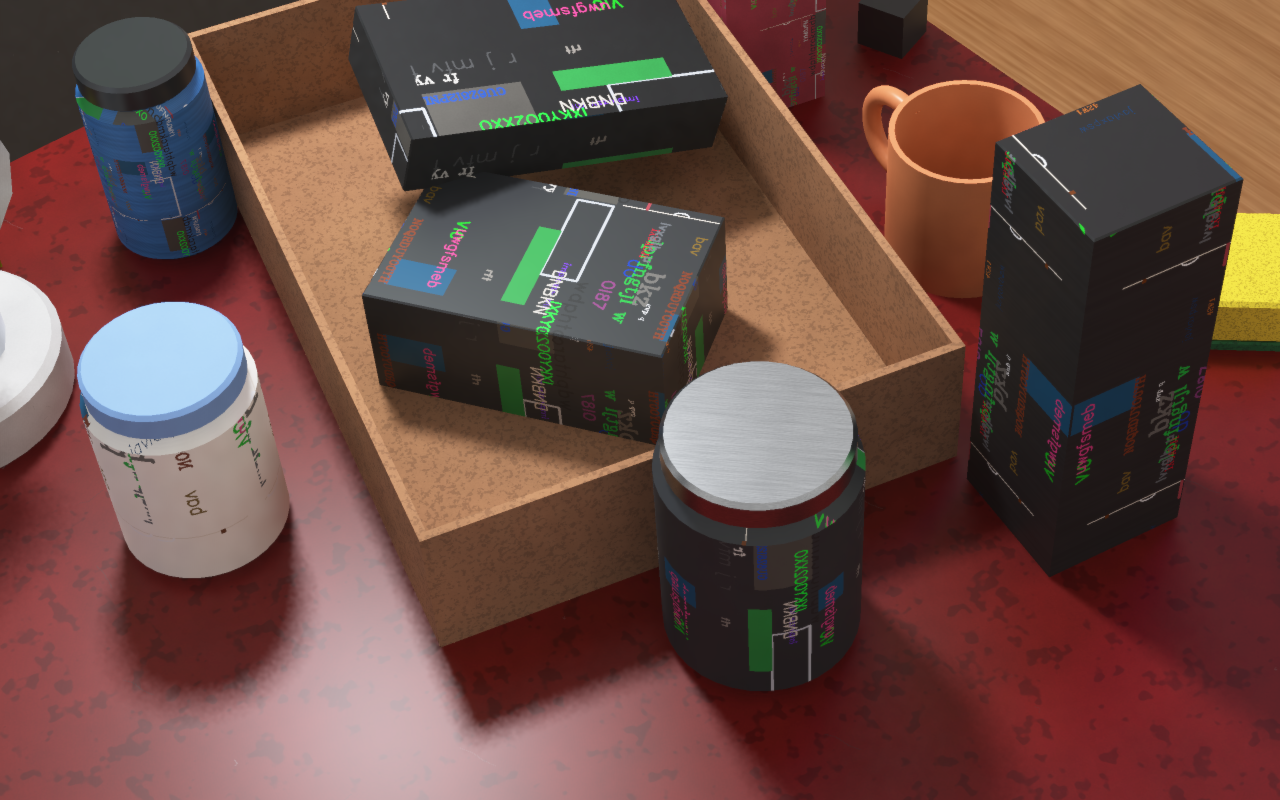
(1) How far do you reckon the jar near (154, 137) is from the cube near (891, 24)? No need to be exact.
Solution: ~411 mm
(2) Guess how far the jar near (154, 137) is from the lens. No need to be exact.
Solution: Maybe 1114 mm.
(3) Would you say pixel (945, 336) or the cube near (891, 24) is farther from the camera?
Solution: The more distant is the cube near (891, 24).
